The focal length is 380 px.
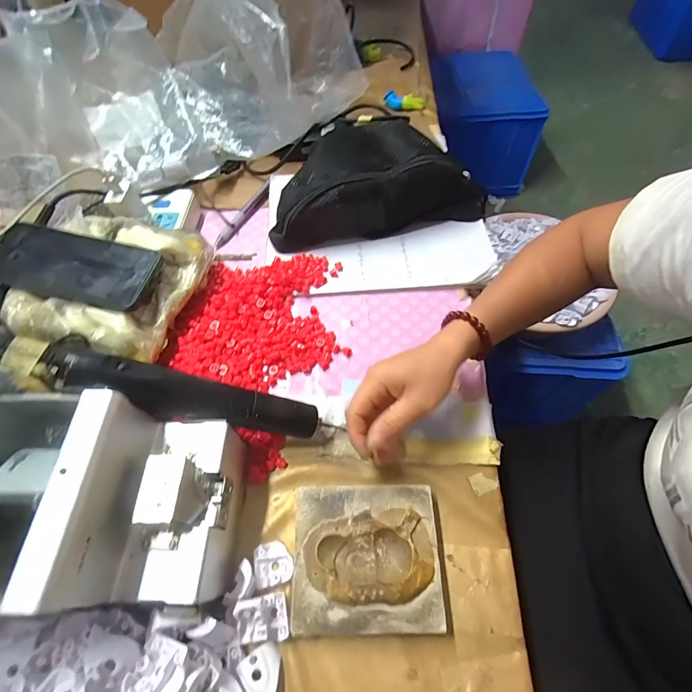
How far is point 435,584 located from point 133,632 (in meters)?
0.216

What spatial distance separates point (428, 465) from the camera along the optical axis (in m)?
0.355

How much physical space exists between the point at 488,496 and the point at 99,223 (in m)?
0.497

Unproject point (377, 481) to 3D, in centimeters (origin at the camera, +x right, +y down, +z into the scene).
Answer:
(2.9, 12.5, 34.8)

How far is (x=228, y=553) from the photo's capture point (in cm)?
30.3

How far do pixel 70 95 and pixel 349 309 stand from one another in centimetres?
42.5

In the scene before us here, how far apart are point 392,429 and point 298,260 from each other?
0.905 feet

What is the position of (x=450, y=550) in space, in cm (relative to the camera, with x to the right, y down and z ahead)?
(8.9, 17.5, 32.3)

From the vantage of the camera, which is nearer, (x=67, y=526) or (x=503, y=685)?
(x=67, y=526)

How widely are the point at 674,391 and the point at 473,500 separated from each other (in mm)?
1276

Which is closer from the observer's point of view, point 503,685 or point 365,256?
point 503,685

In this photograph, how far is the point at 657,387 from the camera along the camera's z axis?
1.219 meters

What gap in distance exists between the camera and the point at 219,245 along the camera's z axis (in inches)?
20.67

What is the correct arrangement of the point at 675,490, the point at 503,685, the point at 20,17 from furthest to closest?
1. the point at 20,17
2. the point at 503,685
3. the point at 675,490

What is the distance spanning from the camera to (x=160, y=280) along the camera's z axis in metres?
0.420

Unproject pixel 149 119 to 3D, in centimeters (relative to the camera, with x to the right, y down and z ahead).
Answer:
(-29.6, -34.1, 57.0)

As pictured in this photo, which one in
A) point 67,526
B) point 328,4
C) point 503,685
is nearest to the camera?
point 67,526

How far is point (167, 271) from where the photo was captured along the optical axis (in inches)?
16.76

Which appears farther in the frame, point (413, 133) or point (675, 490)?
point (413, 133)

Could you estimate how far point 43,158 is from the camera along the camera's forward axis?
458mm

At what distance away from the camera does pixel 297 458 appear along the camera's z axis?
1.187ft

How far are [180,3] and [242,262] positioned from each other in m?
0.481

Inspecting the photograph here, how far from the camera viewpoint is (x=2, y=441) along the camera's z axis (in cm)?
25.8
